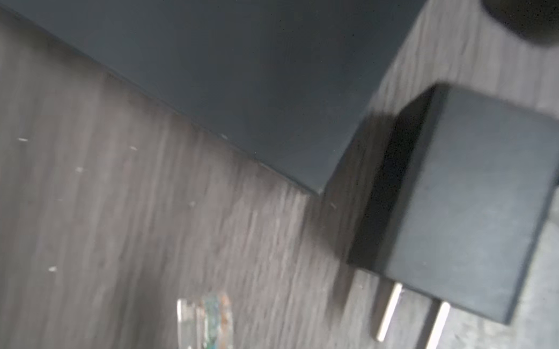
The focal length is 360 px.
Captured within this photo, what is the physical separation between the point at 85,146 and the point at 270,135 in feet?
0.219

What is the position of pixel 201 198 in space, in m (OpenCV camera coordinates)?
(-0.026, 0.008, 0.118)

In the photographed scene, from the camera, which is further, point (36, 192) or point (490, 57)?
point (490, 57)

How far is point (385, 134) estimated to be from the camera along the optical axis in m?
0.127

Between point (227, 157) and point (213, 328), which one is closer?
point (213, 328)

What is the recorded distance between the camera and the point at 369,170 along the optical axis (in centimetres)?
12.5

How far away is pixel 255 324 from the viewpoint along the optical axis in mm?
113

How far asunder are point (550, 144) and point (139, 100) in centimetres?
11.4

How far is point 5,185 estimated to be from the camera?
11.1 cm

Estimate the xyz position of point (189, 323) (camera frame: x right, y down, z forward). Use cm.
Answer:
(-2.0, 3.1, 7.5)

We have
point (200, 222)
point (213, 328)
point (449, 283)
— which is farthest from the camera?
point (200, 222)

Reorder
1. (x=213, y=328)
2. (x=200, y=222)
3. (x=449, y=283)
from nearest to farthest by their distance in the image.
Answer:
(x=213, y=328)
(x=449, y=283)
(x=200, y=222)

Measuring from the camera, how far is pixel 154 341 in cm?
10.9

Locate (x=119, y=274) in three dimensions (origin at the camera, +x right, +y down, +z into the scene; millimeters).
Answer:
(-53, 31, 111)

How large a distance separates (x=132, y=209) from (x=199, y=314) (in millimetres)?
54

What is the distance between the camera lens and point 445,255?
97 millimetres

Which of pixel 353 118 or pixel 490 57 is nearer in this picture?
pixel 353 118

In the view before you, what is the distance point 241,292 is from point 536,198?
7.9 cm

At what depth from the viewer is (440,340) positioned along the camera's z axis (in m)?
0.119

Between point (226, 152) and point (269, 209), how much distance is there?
0.075 feet

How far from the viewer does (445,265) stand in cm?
9.6

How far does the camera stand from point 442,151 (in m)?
0.101

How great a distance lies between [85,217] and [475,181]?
0.373 ft
